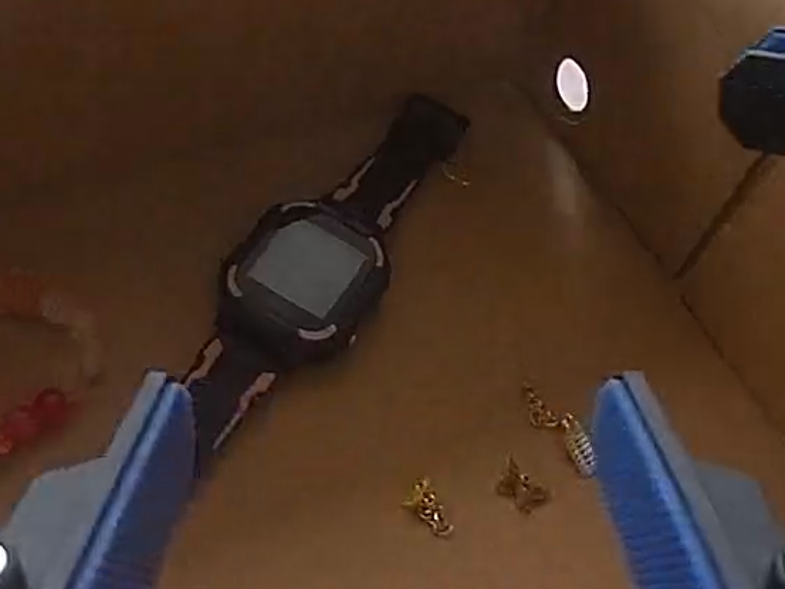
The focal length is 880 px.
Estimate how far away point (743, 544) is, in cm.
8.0
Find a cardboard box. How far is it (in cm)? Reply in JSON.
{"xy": [78, 91], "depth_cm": 22.7}
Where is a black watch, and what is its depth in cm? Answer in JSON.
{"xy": [307, 277], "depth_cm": 23.6}
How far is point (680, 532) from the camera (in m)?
0.08
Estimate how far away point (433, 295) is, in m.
0.26
